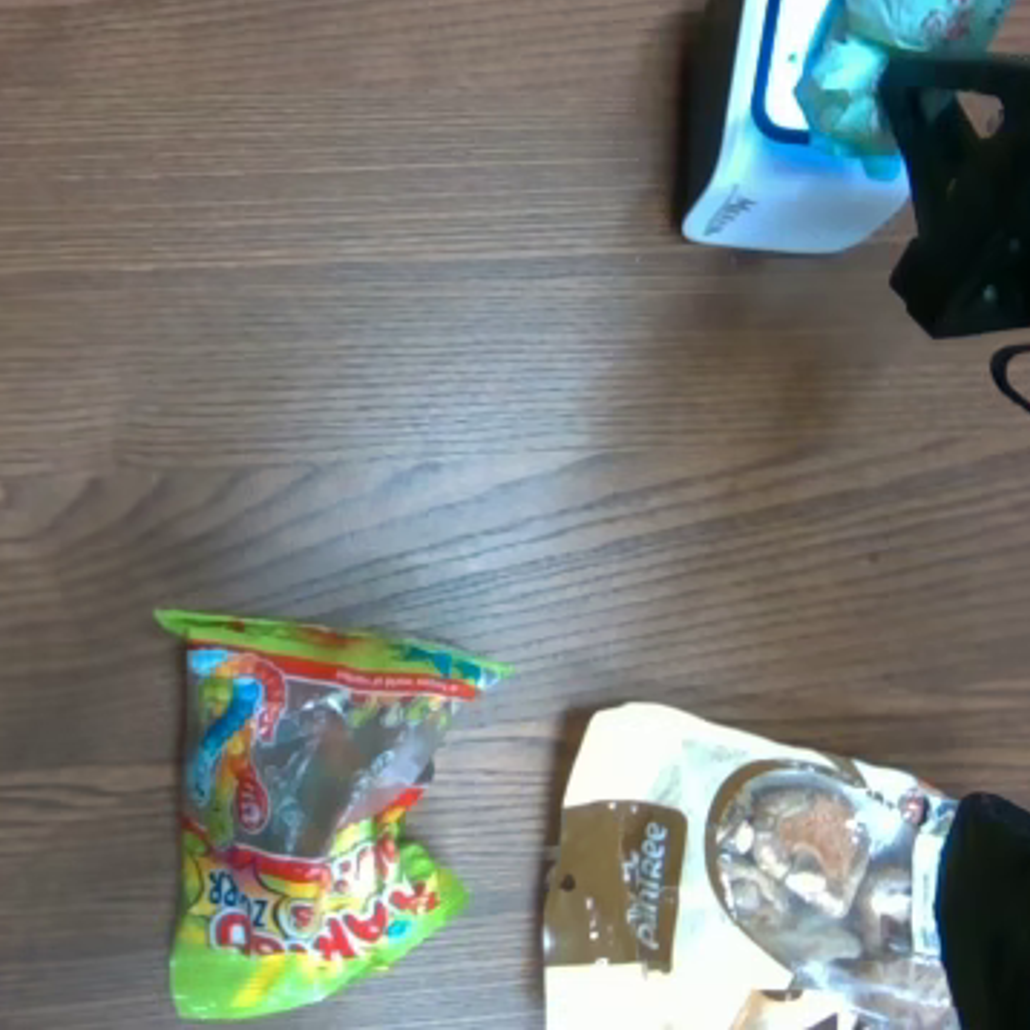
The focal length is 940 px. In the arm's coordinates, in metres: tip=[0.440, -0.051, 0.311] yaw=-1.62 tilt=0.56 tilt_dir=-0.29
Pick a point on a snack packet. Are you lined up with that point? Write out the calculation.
Snack packet: pixel (323, 703)
Spot straight below the gripper: (325, 654)
Gap right in the picture ≈ 0.000 m
Gap up in the picture ≈ -0.018 m
Picture right, in the arm's axes = (cos(yaw), sin(yaw)) = (cos(-1.62), sin(-1.62)) = (-0.049, -0.999)
Picture up, in the arm's axes = (-sin(yaw), cos(yaw)) = (0.999, -0.049)
Move = gap right × picture right + gap up × picture up = 0.000 × (-0.049, -0.999) + (-0.018) × (0.999, -0.049) = (-0.018, 0.001) m
New position = tip + move = (0.440, -0.051) + (-0.018, 0.001) = (0.422, -0.050) m
Length of the move = √((-0.018)² + 0.001²) = 0.018 m
Lined up (within 0.02 m)? 0.018 < 0.02, so yes
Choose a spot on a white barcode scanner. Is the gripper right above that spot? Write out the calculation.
White barcode scanner: pixel (784, 197)
Spot straight below the gripper: (325, 654)
Gap right in the picture ≈ 0.190 m
Gap up in the picture ≈ 0.194 m
Picture right, in the arm's axes = (cos(yaw), sin(yaw)) = (cos(-1.62), sin(-1.62)) = (-0.049, -0.999)
Picture up, in the arm's axes = (-sin(yaw), cos(yaw)) = (0.999, -0.049)
Move = gap right × picture right + gap up × picture up = 0.190 × (-0.049, -0.999) + 0.194 × (0.999, -0.049) = (0.184, -0.199) m
New position = tip + move = (0.440, -0.051) + (0.184, -0.199) = (0.624, -0.250) m
Length of the move = √(0.184² + (-0.199)²) = 0.271 m
Lined up (within 0.02 m)? 0.271 ≥ 0.02, so no
